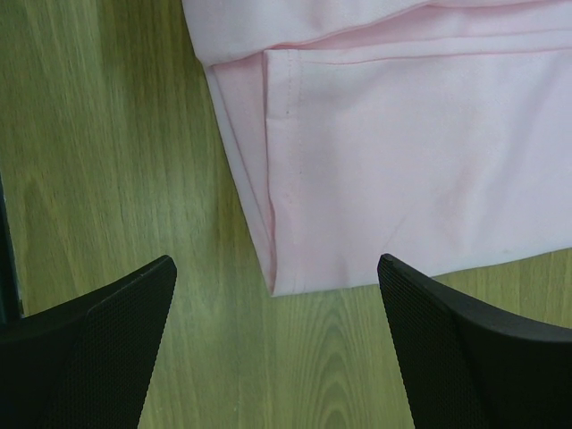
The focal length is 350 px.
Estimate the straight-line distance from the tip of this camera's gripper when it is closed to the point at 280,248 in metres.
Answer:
0.05

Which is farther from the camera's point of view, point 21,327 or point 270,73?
point 270,73

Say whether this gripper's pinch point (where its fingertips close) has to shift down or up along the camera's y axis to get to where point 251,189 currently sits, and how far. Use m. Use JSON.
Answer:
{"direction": "up", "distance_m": 0.035}

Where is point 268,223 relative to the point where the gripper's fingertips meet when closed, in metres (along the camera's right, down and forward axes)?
(-0.006, -0.015, 0.057)

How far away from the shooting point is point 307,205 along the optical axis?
0.672 ft

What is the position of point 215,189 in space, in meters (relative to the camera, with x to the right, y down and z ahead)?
(-0.042, -0.016, 0.204)

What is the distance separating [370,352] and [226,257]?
112 mm

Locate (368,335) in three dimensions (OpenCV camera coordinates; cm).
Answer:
(5.2, 7.7, 22.6)

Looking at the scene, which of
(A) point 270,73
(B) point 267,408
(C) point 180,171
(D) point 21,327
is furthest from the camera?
(B) point 267,408

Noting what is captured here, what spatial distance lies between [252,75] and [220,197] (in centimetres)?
7.0

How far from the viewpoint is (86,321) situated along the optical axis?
8.4 centimetres

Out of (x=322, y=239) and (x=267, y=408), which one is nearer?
(x=322, y=239)

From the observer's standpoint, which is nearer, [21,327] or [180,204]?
[21,327]

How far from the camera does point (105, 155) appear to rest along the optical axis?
0.648ft

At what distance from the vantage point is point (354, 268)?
207 mm

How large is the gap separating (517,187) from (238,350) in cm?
19.8

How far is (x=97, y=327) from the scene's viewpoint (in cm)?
9.0

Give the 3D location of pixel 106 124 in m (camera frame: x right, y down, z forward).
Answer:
(-0.102, -0.051, 0.195)

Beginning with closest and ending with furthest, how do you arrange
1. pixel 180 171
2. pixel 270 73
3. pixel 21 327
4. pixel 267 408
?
pixel 21 327 < pixel 270 73 < pixel 180 171 < pixel 267 408

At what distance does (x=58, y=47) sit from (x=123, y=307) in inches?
6.43

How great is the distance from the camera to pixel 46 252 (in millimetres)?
205

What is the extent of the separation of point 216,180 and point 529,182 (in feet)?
0.61

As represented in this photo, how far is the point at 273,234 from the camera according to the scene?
20.4 centimetres

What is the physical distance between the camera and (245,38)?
178mm

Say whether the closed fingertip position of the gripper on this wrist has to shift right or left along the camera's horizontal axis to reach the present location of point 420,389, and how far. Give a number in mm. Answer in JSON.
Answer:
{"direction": "right", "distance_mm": 45}

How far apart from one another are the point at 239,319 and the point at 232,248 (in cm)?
4.6

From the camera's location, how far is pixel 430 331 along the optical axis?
9.4cm
